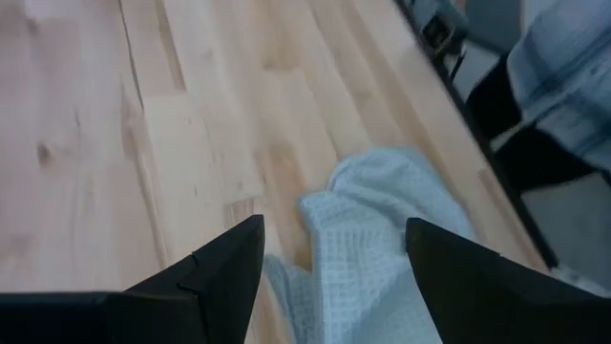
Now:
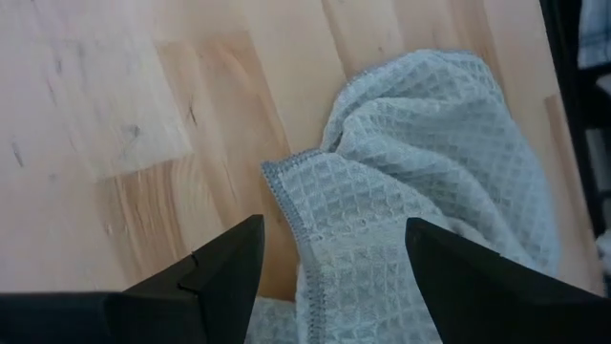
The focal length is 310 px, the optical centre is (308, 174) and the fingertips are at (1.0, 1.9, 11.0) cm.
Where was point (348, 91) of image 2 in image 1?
[338, 165]
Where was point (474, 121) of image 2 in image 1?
[405, 177]
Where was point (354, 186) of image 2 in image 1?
[340, 206]
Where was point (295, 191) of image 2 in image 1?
[310, 208]
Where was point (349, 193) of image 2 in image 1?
[338, 210]
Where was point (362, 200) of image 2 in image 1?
[345, 213]
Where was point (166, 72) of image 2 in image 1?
[254, 161]
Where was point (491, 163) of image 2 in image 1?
[421, 199]
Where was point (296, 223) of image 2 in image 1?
[311, 226]
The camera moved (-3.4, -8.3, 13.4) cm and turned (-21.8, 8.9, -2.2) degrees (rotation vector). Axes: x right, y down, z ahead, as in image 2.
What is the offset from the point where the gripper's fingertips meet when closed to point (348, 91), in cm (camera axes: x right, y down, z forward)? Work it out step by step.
Same point in image 1: (338, 165)
Lens distortion: small
Without the rotation = (338, 165) rotated by (21.8, -8.9, 2.2) degrees = (292, 40)
Disparity in x = 292 - 348 = -56 px
Pixels from centre = 292 - 308 = -16 px
Depth = (focal length · move right - pixels from centre · move ahead) / disparity = (310 · (-3.4) - (-16) · 13.4) / (-56) = (-1054 - (-214.4)) / (-56) = -839.6 / (-56) = 15.0 cm
Right of the camera = (x - centre x) · depth / focal length = (348 - 308) · 15.0 / 310 = 1.9 cm
Down from the camera = (y - centre y) · depth / focal length = (91 - 174) · 15.0 / 310 = -4.0 cm
Offset = (right, down, depth) - fingertips = (1.9, -4.0, 15.0) - (1.0, 1.9, 11.0) = (0.9, -5.9, 4.0) cm
Would closing now pinch that exact spot? no
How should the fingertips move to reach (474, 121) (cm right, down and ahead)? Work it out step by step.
Same point in image 1: (405, 177)
Lens distortion: small
Without the rotation = (405, 177) rotated by (21.8, -8.9, 2.2) degrees = (361, 59)
Disparity in x = 361 - 474 = -113 px
Pixels from centre = 361 - 308 = 53 px
Depth = (focal length · move right - pixels from centre · move ahead) / disparity = (310 · (-3.4) - 53 · 13.4) / (-113) = (-1054 - 710.2) / (-113) = -1764.2 / (-113) = 15.6 cm
Right of the camera = (x - centre x) · depth / focal length = (474 - 308) · 15.6 / 310 = 8.4 cm
Down from the camera = (y - centre y) · depth / focal length = (121 - 174) · 15.6 / 310 = -2.7 cm
Offset = (right, down, depth) - fingertips = (8.4, -2.7, 15.6) - (1.0, 1.9, 11.0) = (7.4, -4.6, 4.6) cm
Would closing now pinch that exact spot? no
